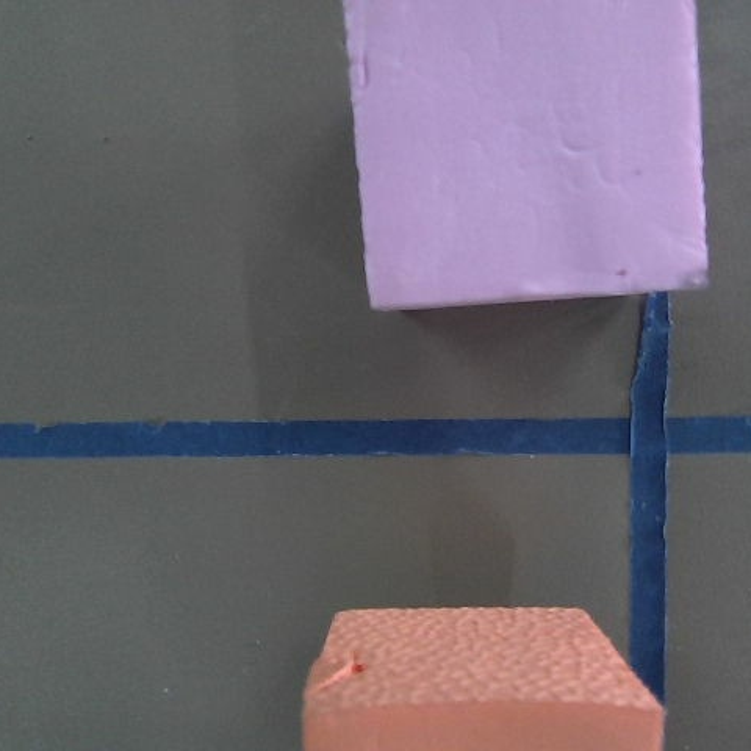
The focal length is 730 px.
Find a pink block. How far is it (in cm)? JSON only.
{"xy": [531, 141], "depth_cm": 13.1}
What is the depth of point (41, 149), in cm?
19.4
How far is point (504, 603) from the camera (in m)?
0.20
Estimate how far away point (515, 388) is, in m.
0.19
